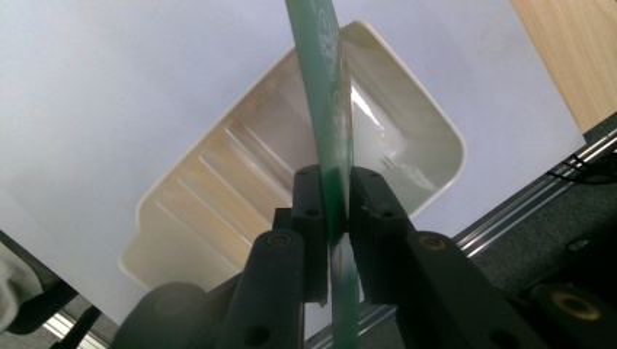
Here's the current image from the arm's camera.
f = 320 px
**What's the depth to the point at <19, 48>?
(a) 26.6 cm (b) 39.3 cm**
a

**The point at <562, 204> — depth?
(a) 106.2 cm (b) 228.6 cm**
a

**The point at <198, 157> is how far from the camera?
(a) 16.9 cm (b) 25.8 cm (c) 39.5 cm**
b

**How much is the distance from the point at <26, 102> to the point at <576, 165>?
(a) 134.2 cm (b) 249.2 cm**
a

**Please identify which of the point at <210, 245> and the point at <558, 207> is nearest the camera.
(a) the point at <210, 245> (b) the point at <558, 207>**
a

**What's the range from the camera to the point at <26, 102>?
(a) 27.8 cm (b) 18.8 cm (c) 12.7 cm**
a

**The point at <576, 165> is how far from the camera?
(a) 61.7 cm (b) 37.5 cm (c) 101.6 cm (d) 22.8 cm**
c

